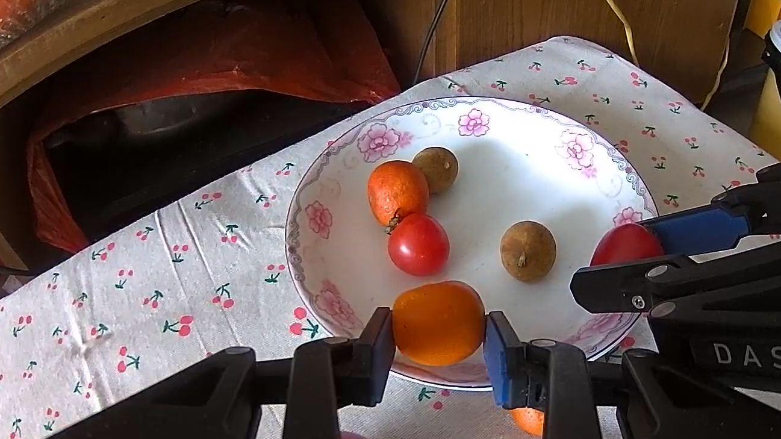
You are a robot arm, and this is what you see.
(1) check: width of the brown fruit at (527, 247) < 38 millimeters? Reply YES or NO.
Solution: YES.
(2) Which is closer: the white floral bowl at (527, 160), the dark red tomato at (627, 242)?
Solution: Should be the dark red tomato.
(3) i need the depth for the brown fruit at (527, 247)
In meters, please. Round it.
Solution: About 0.20 meters from the camera.
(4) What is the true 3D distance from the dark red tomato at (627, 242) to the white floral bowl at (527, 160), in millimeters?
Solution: That's roughly 114 millimeters.
